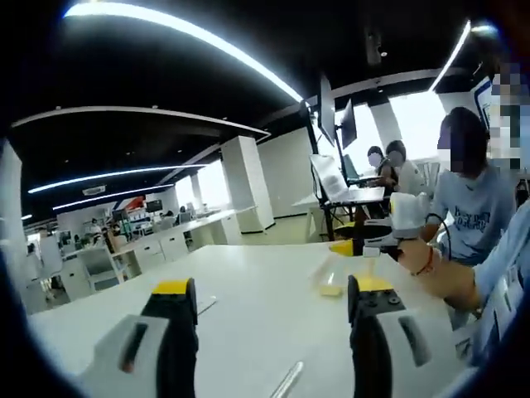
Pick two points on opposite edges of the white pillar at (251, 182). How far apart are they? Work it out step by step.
Physical span ≈ 99.3 cm
Edge pixels: (228, 188), (264, 180)
Apparent span = √((264 - 228)² + (188 - 180)²) = 37 px
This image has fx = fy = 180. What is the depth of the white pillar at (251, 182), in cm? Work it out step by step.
Depth = focal length · physical span / apparent span = 180 · 99.3 / 37 = 483.1 cm
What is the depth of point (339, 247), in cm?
28.9
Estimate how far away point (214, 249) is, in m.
1.009
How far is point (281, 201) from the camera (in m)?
5.185
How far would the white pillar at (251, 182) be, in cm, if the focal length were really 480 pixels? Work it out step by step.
Depth = focal length · physical span / apparent span = 480 · 99.3 / 37 = 1288.2 cm
